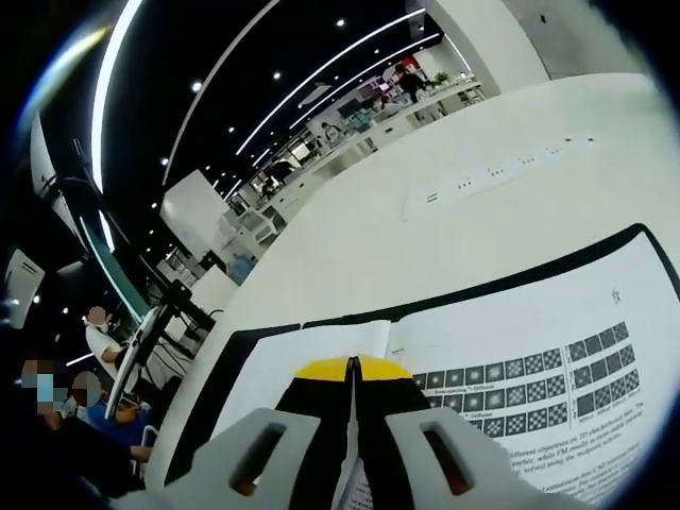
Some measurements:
Input: Who is nearer to the camera, the blank page at (x=309, y=352) or pixel (x=454, y=167)?
Output: the blank page at (x=309, y=352)
Input: Who is nearer to the camera, pixel (x=503, y=366) or pixel (x=201, y=258)?
Output: pixel (x=503, y=366)
Input: Who is nearer to the camera, pixel (x=521, y=290) or pixel (x=171, y=162)?
Output: pixel (x=521, y=290)
Input: Who is nearer to the camera, pixel (x=329, y=168) or pixel (x=476, y=163)?
Output: pixel (x=476, y=163)
Input: Not the pixel distance, the real one: how far is pixel (x=329, y=168) from the blank page at (x=309, y=352) (millimeters)?
Output: ~2789 millimeters
Input: What is the direct line distance between pixel (x=503, y=366) and pixel (x=476, y=163) (millimeters)?
Output: ~260 millimeters
